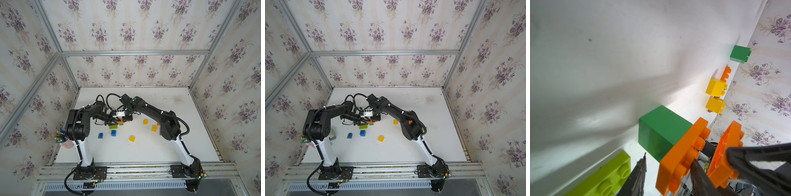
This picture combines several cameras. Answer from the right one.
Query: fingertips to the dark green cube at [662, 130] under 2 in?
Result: yes
